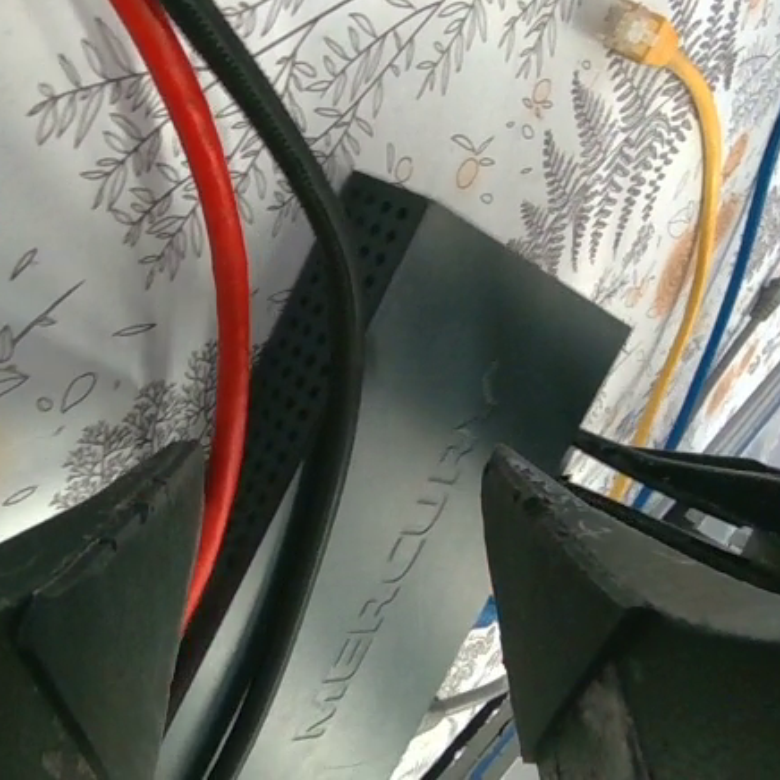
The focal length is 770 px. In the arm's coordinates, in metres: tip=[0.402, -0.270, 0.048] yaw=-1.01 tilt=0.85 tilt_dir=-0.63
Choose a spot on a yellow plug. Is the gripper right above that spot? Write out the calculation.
Yellow plug: at (637, 29)
Spot straight below the gripper: (290, 425)
Gap right in the image: about 0.152 m
Gap up in the image: about 0.054 m
Image right, in the arm's axes = (cos(yaw), sin(yaw)) = (cos(-1.01), sin(-1.01)) = (0.532, -0.847)
Image up, in the arm's axes = (-sin(yaw), cos(yaw)) = (0.847, 0.532)
Move = gap right * image right + gap up * image up = 0.152 * (0.532, -0.847) + 0.054 * (0.847, 0.532) = (0.127, -0.100) m
New position = tip + move = (0.402, -0.270) + (0.127, -0.100) = (0.529, -0.370) m
Length of the move = sqrt(0.127^2 + (-0.100)^2) = 0.162 m
Lined up (within 0.02 m)? 0.162 >= 0.02, so no
